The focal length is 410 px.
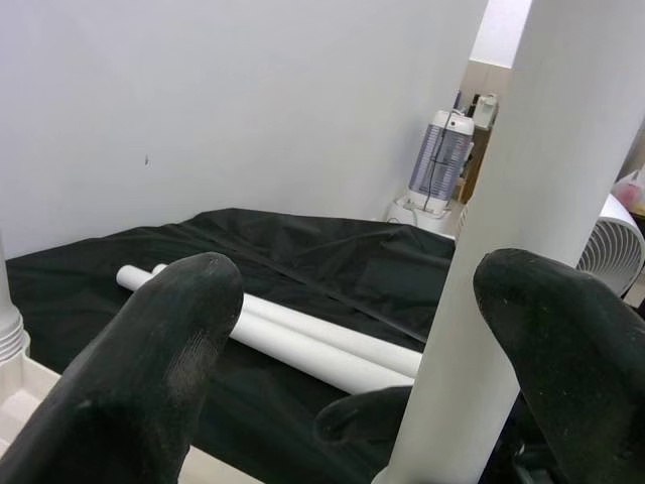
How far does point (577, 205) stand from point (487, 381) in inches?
2.25

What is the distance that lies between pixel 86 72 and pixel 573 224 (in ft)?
1.92

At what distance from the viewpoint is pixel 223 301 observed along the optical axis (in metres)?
0.08

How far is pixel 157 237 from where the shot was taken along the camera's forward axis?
664mm

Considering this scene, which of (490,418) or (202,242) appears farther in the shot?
(202,242)

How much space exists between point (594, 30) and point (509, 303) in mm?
64

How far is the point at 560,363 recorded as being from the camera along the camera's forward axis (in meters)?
0.07

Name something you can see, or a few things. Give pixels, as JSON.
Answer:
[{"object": "white fan", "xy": [620, 248]}]

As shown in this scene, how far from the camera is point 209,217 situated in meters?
0.77

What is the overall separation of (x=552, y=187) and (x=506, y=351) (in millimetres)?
42

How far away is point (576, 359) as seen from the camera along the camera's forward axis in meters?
0.07

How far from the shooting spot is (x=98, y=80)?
1.726 ft

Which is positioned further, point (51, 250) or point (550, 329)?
point (51, 250)

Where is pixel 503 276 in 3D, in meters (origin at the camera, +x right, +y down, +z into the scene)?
(0.039, 0.008, 0.089)

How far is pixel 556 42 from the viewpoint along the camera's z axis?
93 mm

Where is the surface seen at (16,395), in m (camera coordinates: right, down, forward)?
(-0.238, 0.118, 0.312)

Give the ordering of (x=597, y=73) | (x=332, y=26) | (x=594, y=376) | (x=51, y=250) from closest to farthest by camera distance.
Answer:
(x=594, y=376)
(x=597, y=73)
(x=51, y=250)
(x=332, y=26)

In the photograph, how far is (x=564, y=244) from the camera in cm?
10.6
